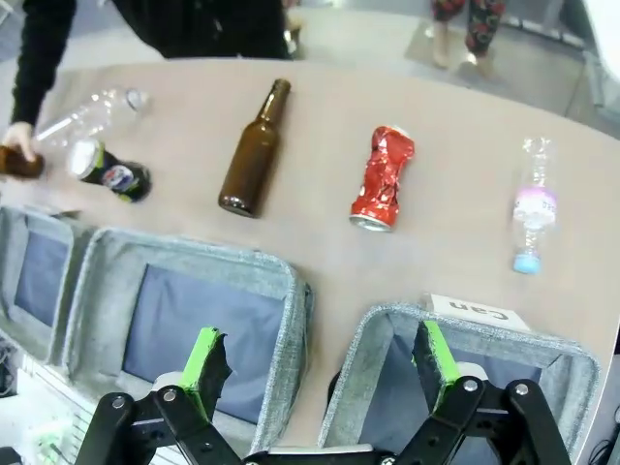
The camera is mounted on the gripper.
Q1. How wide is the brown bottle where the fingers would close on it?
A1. 5.2 centimeters

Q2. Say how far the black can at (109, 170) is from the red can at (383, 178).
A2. 35.8 centimeters

